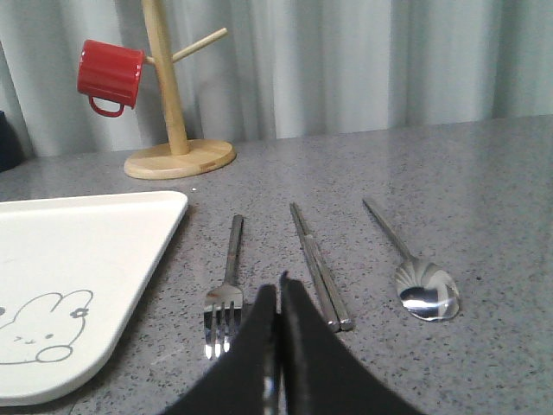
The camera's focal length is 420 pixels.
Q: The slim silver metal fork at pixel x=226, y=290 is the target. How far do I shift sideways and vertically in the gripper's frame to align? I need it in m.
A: left: 0.03 meters, then down: 0.08 meters
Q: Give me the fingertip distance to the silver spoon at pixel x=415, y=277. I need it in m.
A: around 0.19 meters
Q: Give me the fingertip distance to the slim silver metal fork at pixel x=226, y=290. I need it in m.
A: around 0.17 meters
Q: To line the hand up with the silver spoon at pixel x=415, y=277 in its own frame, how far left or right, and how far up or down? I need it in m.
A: right: 0.09 meters, then down: 0.08 meters
